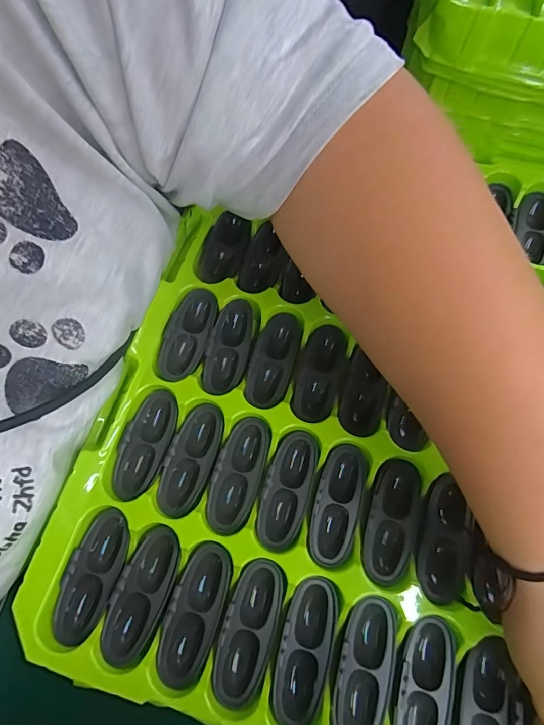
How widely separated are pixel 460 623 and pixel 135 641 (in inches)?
6.72

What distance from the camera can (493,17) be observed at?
24.1 centimetres

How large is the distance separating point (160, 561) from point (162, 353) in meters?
0.12

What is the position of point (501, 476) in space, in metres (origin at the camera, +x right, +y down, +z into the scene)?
(0.086, 0.043, 0.149)

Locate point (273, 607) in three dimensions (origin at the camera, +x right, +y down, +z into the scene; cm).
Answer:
(0.1, 13.4, 21.8)

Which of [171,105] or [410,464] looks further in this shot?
[410,464]

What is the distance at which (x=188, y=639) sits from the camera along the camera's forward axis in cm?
21.4

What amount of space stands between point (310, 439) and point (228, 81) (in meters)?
0.18

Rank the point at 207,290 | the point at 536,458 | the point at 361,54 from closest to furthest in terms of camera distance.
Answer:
the point at 536,458 < the point at 361,54 < the point at 207,290

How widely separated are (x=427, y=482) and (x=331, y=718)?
12.7cm

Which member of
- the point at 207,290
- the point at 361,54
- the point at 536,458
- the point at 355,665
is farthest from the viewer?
the point at 207,290

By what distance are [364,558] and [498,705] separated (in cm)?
9.2

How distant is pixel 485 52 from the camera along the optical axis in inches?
10.02

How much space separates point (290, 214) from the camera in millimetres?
204

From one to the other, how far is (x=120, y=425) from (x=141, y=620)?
0.11 meters

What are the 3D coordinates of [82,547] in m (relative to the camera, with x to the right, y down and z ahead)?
(-0.107, 0.105, 0.225)

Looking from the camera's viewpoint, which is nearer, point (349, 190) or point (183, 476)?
point (349, 190)

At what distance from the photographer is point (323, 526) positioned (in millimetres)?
230

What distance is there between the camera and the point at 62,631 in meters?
0.21

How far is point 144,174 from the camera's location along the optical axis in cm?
18.7

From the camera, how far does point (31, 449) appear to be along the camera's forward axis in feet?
0.69

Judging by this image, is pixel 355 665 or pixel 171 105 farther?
pixel 355 665

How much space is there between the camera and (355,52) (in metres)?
0.17
